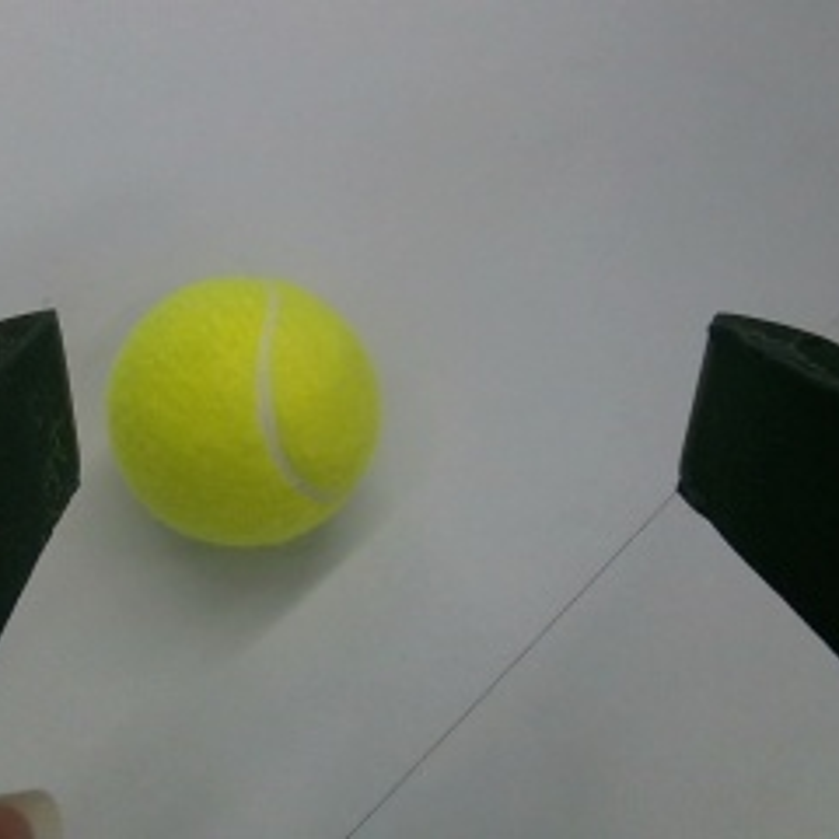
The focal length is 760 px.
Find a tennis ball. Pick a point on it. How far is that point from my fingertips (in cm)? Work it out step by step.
Where the fingertips would meet: pixel (365, 386), depth ≈ 10.8 cm
Tennis ball: pixel (242, 414), depth ≈ 15.9 cm
Ahead = object depth - fingertip depth = 15.9 - 10.8 = 5.1 cm
Right of the fingertips ≈ -2.3 cm
Down from the fingertips ≈ 0.3 cm
Distance = sqrt(ahead^2 + right^2 + down^2) = sqrt(5.1^2 + (-2.3)^2 + 0.3^2) = 5.6 cm
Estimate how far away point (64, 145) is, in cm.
26.1
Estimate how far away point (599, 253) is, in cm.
27.9
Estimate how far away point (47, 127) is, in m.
0.263
